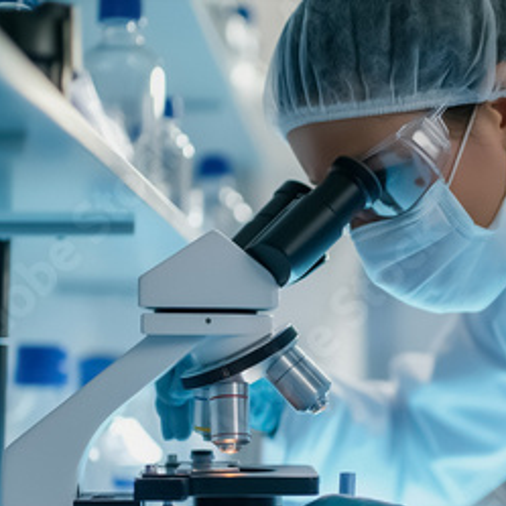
* **real distance the safety goggles near x=407, y=165 to the microscope eyepiece near x=309, y=220:** 0.17 m
* **depth of the safety goggles:** 1.14 m
* **more remote of the microscope eyepiece near x=309, y=220 and the spot at pixel x=222, y=110:** the spot at pixel x=222, y=110
* **sensor-to-white face mask near x=444, y=250 distance:** 1.21 m
* **the spot at pixel x=439, y=118 depth from viewpoint:** 1.16 m
* **3D dist the spot at pixel x=468, y=419 to the white face mask near x=444, y=250:** 0.39 m
* **the spot at pixel x=468, y=419 camera depth:** 1.57 m
